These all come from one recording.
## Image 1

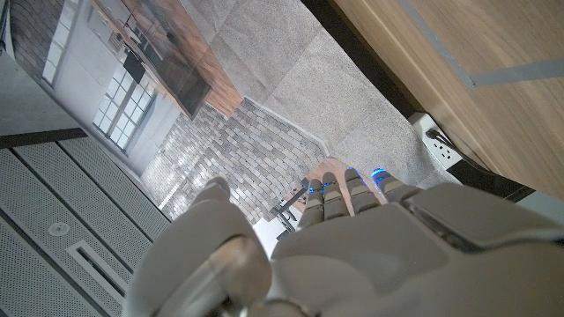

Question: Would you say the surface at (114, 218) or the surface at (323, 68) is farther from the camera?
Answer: Looks like the surface at (114, 218).

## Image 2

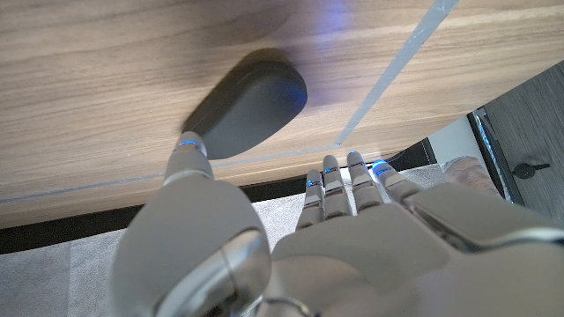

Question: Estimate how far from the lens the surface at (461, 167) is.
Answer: Roughly 24.9in from the viewpoint.

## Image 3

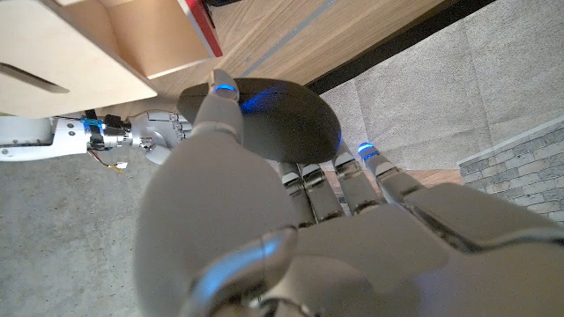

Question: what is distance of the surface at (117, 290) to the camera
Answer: I'd estimate 28.0in.

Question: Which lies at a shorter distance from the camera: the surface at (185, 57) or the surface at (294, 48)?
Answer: Pretty sure it's the surface at (185, 57).

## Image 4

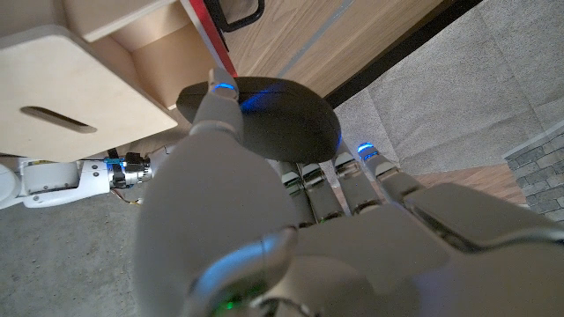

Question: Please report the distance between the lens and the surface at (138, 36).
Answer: The surface at (138, 36) sits about 9.8in away.

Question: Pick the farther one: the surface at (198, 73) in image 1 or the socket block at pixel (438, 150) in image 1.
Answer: That would be the surface at (198, 73) in image 1.

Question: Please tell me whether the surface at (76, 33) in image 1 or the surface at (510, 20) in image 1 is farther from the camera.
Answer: I'd go with the surface at (76, 33) in image 1.

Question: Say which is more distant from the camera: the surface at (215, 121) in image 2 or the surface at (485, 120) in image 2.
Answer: The surface at (485, 120) in image 2 is further away.

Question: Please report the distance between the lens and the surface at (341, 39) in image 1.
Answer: About 20.4in from the camera.

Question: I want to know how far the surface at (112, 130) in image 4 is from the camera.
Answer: Looks like 9.0in.

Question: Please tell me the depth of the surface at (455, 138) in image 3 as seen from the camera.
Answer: It's roughly 15.8in from the lens.

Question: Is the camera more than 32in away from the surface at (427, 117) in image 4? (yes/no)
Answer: No.

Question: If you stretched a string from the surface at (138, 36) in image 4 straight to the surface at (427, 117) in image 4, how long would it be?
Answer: It comes to 21.0in.

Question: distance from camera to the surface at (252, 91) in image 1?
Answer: The surface at (252, 91) in image 1 sits about 21.8in away.

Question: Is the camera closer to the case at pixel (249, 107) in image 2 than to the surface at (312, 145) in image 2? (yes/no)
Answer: Yes.

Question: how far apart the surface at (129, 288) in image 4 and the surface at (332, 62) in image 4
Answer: Best guess: 36.8in.

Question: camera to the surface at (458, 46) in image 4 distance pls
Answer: I'd estimate 14.9in.

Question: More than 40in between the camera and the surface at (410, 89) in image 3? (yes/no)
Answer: No.

